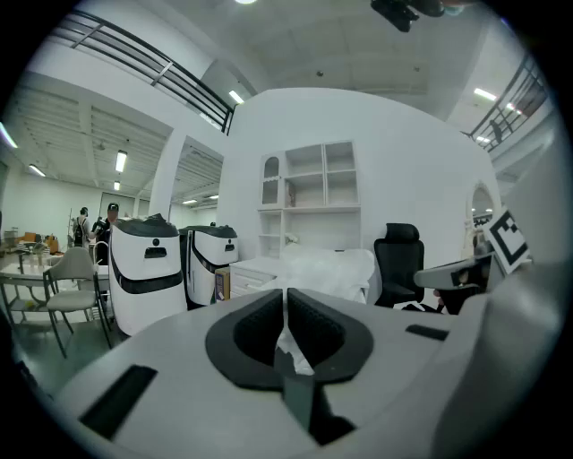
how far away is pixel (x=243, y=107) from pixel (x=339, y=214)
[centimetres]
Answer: 269.2cm or so.
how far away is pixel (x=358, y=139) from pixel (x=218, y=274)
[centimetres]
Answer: 187.5cm or so.
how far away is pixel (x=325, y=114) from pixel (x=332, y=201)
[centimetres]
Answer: 110.7cm or so.
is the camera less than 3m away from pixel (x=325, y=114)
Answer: Yes
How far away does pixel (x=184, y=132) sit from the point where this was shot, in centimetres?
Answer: Depth: 137.6cm.
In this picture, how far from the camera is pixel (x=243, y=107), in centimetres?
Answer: Roughly 204.3cm.
